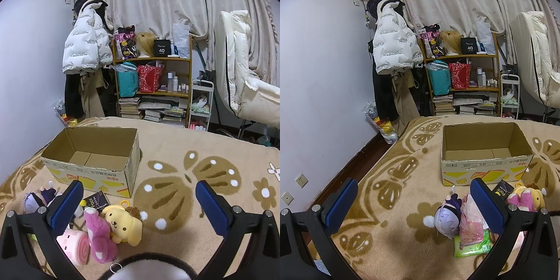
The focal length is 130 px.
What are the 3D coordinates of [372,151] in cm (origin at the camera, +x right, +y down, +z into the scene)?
(-50.8, 12.4, 136.7)

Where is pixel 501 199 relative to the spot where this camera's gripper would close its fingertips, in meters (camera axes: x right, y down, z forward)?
(0.060, 0.003, -0.062)

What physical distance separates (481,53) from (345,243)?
4.663 ft

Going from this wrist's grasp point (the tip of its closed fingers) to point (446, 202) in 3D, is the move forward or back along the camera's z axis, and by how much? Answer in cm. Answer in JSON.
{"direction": "forward", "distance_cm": 13.8}

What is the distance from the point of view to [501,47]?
3.063ft

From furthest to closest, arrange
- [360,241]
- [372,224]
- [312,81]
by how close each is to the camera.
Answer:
[312,81] > [372,224] > [360,241]

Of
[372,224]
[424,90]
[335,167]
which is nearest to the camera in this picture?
[372,224]

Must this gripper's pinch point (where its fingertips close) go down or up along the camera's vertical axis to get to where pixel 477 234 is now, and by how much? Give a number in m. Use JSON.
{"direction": "down", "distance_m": 0.144}

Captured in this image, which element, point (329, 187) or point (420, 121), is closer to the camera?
point (420, 121)

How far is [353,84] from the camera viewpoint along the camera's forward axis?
1.056m

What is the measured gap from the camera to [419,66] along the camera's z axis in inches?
40.55

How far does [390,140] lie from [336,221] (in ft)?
4.418

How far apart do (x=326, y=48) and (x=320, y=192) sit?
122.9 cm

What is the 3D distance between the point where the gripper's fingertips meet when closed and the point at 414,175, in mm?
289

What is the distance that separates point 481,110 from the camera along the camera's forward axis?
1216 mm

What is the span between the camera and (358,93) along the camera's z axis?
1.132 meters

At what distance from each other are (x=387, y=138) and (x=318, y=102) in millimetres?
791

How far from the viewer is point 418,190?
1.174 ft

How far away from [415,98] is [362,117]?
56.5 cm

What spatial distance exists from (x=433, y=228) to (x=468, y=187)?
0.146 m

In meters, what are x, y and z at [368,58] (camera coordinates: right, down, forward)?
(-0.540, -0.865, 1.145)

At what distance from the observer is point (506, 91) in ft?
3.410

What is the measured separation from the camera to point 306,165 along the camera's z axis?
2.361ft

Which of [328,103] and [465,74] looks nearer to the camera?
[328,103]

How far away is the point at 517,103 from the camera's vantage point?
3.145 feet

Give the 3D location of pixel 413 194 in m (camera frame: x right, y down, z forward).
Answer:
(-0.016, 0.151, 0.352)

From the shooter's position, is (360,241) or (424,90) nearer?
(360,241)
